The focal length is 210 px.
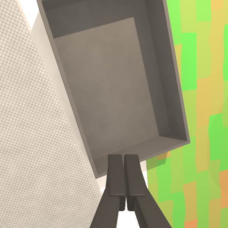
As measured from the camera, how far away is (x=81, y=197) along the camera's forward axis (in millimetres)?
1054

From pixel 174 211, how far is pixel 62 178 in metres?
0.851

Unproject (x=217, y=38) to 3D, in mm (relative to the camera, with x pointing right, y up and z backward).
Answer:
(101, 74, -208)

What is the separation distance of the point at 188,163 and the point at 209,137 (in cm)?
3.7

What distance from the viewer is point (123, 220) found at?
0.227m

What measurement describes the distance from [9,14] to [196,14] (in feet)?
2.705

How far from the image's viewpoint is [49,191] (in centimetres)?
99.8

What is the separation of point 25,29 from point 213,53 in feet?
2.660

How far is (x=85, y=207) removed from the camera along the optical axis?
107.3 cm

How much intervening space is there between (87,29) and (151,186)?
0.171 m

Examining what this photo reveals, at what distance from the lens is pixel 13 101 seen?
86.2 cm

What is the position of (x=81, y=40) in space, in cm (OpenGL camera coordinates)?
(-2.7, 6.1, -17.0)

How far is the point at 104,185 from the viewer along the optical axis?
0.692 feet

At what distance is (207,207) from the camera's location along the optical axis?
255 mm

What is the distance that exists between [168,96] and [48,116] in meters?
0.803

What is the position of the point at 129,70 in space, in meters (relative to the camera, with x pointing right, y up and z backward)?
(0.014, 0.039, -0.188)

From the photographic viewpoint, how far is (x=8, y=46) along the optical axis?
81.2cm

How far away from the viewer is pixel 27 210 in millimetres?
989
